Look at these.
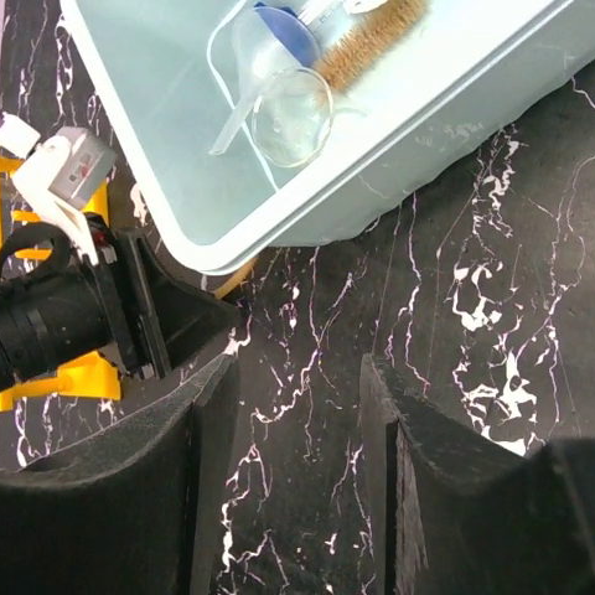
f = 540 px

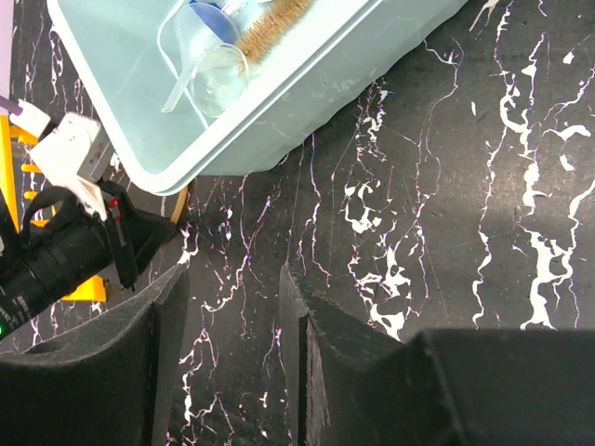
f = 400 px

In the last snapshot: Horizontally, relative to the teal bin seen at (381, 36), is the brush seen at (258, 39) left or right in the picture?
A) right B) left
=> B)
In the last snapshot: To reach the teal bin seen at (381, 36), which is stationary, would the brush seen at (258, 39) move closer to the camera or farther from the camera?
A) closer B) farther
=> A)
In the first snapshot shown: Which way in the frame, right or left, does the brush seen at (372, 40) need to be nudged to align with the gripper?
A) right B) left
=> B)
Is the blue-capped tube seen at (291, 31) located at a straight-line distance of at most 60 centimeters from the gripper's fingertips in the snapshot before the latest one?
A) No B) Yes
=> B)
